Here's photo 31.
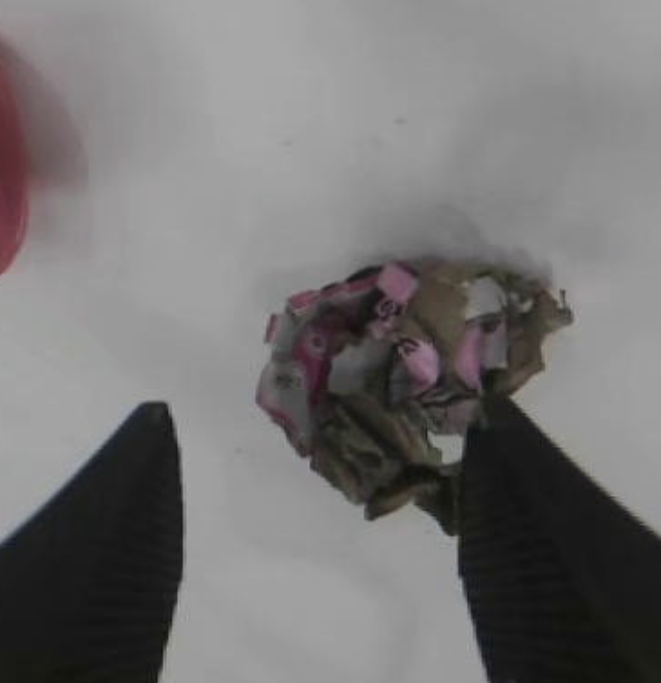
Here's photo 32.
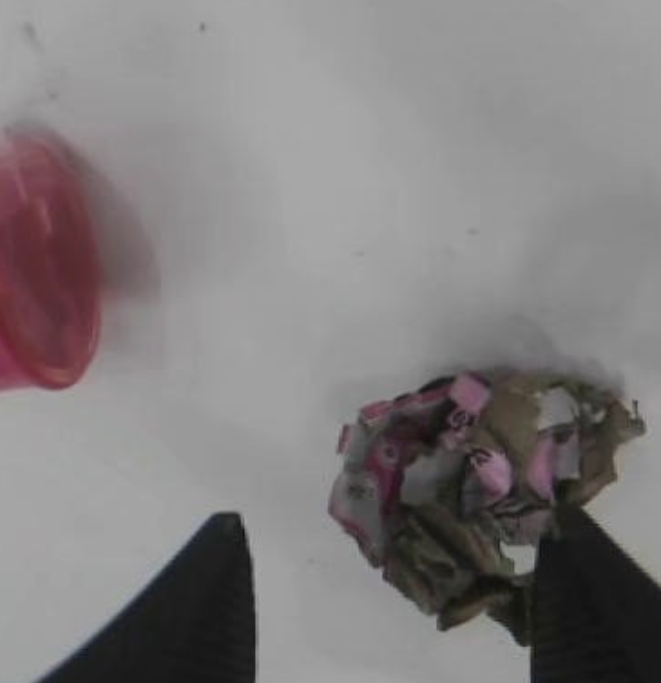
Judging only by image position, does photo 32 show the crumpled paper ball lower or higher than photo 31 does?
lower
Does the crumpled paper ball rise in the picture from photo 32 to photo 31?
yes
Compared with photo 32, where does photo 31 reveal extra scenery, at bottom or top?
bottom
